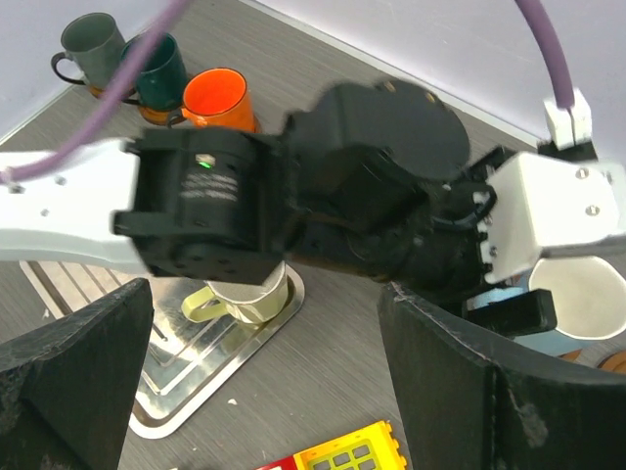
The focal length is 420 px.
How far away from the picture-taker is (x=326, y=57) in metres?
0.70

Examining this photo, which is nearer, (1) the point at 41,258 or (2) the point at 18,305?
(1) the point at 41,258

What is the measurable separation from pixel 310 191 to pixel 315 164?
0.050 ft

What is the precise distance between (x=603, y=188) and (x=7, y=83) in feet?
2.83

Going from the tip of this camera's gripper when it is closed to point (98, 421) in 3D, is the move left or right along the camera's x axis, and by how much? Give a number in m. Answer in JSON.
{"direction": "left", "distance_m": 0.035}

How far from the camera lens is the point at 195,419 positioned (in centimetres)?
46.1

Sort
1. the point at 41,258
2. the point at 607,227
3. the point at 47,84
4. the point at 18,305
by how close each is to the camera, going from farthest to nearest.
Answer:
the point at 47,84 → the point at 18,305 → the point at 41,258 → the point at 607,227

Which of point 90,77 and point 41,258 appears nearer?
point 41,258

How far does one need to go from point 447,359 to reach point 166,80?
0.63 metres

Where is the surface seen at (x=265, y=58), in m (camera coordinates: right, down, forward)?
(-0.082, -0.299, 0.714)

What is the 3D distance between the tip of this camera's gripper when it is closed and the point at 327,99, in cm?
9.0

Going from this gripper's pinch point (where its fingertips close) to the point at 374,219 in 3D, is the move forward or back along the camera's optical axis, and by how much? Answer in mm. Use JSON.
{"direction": "forward", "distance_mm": 60}

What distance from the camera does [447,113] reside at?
19.9cm

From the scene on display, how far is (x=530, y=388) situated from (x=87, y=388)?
3.51 inches

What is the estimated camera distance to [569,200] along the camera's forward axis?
0.668ft

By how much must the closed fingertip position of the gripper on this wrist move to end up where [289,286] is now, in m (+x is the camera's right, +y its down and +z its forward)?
(-0.013, 0.044, 0.377)

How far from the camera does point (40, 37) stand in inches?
27.28

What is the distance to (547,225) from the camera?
0.653 feet

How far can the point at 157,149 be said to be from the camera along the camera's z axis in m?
0.21

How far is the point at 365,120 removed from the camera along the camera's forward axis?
17.5 cm

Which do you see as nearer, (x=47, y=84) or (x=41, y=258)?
(x=41, y=258)

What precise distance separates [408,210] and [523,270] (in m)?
0.07

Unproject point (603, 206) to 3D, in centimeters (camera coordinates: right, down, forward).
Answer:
(13.0, -1.3, 20.2)

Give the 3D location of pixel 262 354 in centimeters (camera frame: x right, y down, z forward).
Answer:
(-6.0, 14.1, 49.2)

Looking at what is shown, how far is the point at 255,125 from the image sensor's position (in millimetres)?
635

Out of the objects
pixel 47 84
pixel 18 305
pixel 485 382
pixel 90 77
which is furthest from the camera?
pixel 47 84

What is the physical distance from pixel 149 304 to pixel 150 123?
59.9cm
